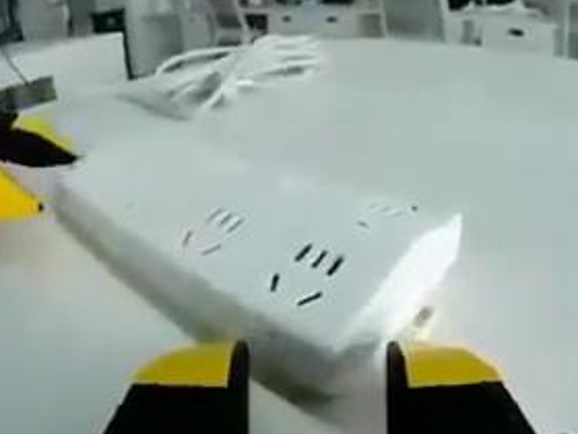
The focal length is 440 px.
Can you tell me whether the point at (370,73) or the point at (277,251) is closer to the camera?
A. the point at (370,73)
B. the point at (277,251)
Answer: B
Give me the depth of the point at (244,331).
A. 28 cm
B. 3 cm
C. 13 cm
D. 6 cm
Answer: C
distance from camera to the point at (465,308)?
A. 10 cm
B. 15 cm
Answer: B
How far is it from the point at (465,308) over to the point at (244,331)?
A. 15 cm
B. 8 cm
Answer: B
